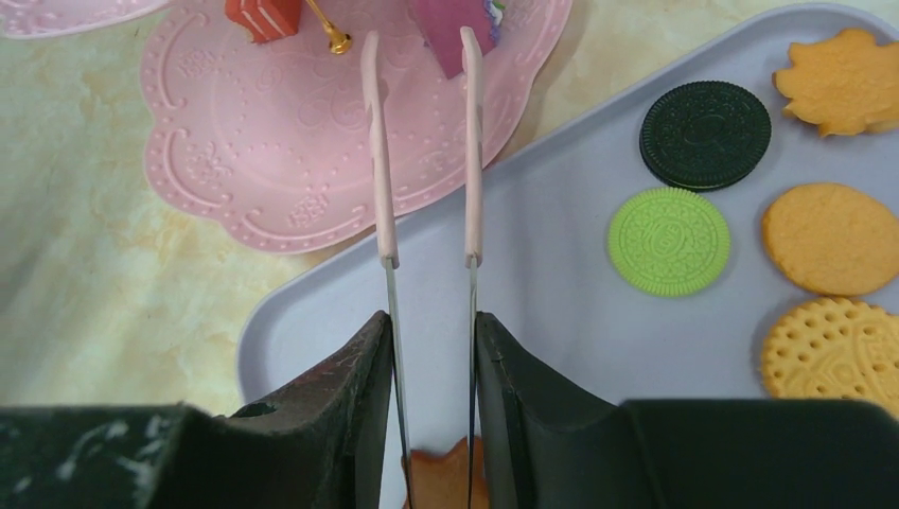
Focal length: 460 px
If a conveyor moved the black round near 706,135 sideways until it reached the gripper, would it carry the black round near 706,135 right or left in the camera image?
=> Left.
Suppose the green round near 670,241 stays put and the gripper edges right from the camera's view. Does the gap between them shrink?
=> Yes.
